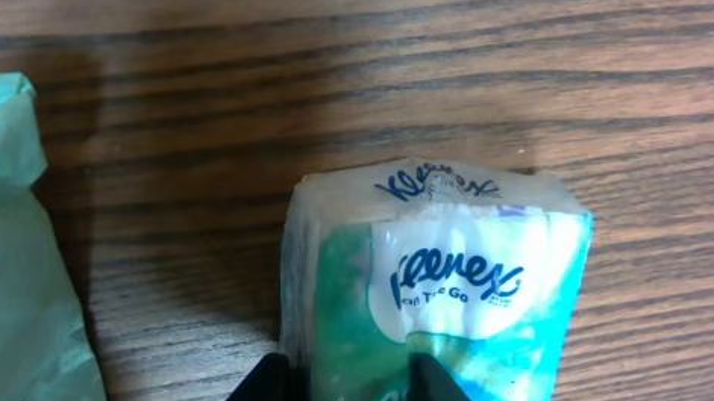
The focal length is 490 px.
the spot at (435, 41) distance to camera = 0.09 m
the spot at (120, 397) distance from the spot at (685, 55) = 0.14 m
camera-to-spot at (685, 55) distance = 0.10 m
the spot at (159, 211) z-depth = 0.09 m
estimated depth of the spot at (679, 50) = 0.10 m
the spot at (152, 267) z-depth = 0.09 m
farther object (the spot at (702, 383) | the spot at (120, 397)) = the spot at (702, 383)
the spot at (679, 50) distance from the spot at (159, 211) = 0.11 m
